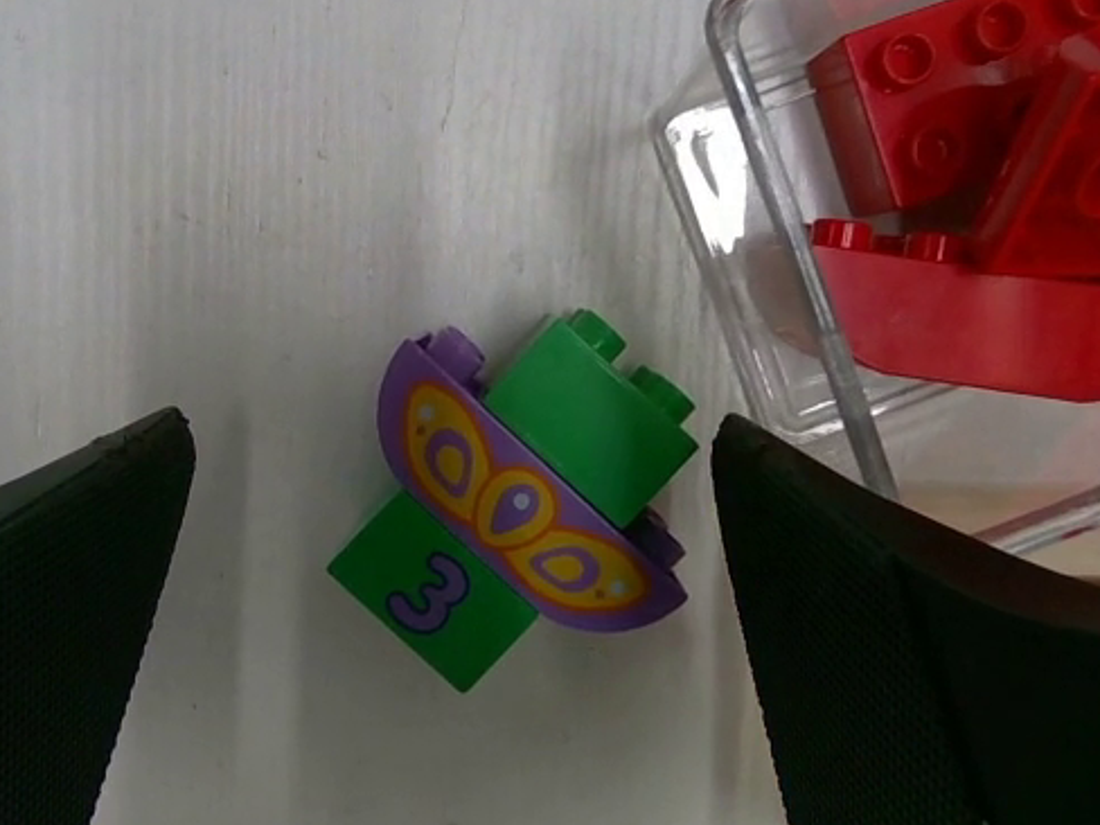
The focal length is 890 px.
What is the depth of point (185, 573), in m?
0.179
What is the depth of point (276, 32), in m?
0.173
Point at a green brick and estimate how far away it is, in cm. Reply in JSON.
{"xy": [382, 564], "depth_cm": 14.8}
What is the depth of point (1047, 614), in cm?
6.8
